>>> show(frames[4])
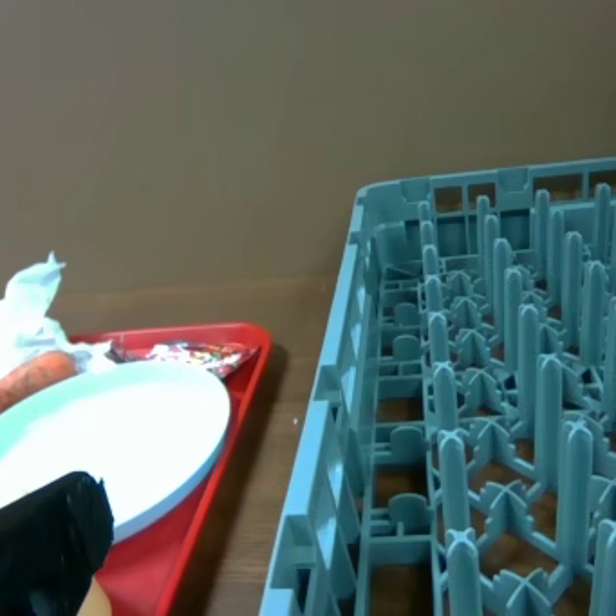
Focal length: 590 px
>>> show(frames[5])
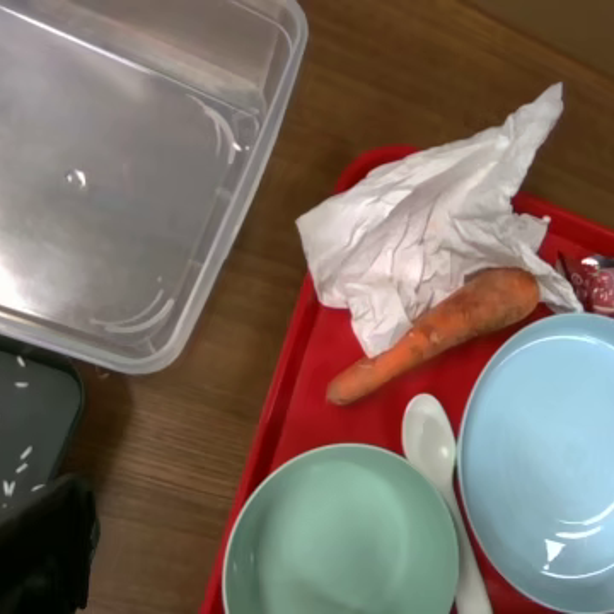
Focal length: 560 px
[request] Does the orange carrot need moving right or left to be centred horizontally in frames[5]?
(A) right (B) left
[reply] (B) left
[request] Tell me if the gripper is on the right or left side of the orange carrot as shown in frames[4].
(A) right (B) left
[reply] (A) right
